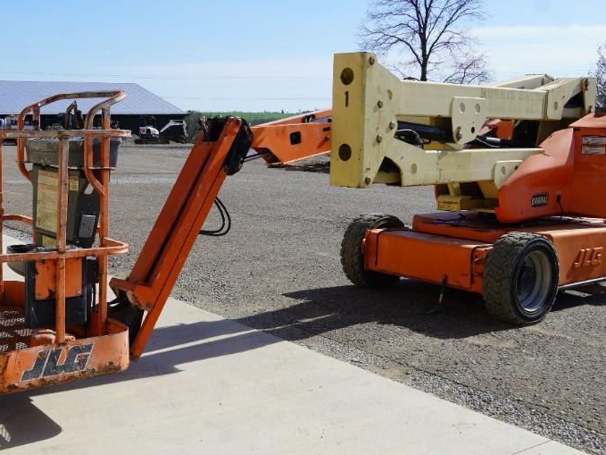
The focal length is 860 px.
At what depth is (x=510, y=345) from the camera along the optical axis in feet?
21.4

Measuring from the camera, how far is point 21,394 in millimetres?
5105

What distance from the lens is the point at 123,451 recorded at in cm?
431

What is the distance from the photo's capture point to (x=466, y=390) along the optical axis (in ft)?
17.8

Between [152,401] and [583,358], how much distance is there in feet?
10.3

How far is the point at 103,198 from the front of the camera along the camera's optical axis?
4.73 metres

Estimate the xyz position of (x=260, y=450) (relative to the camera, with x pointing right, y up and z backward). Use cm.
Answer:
(-22, -114, -439)

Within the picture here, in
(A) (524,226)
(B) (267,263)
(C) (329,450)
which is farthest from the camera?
(B) (267,263)

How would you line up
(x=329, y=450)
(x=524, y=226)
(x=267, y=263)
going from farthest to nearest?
(x=267, y=263) → (x=524, y=226) → (x=329, y=450)

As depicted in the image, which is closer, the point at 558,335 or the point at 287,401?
the point at 287,401

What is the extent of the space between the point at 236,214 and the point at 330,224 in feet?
6.96

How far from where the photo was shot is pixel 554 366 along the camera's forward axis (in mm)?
5976

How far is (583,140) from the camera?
8.24 m

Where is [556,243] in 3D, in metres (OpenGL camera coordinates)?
(2.20, -0.14, -7.54)

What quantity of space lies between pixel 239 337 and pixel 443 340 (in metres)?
1.56

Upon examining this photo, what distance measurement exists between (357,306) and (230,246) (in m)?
3.45

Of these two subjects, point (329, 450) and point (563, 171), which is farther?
point (563, 171)

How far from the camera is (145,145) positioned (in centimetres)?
4789

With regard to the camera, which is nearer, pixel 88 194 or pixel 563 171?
pixel 88 194

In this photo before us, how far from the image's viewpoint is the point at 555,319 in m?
7.41

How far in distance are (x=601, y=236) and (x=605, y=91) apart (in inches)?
1251

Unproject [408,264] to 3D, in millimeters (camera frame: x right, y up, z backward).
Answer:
(936, -326, -7671)

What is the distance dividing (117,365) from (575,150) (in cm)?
528
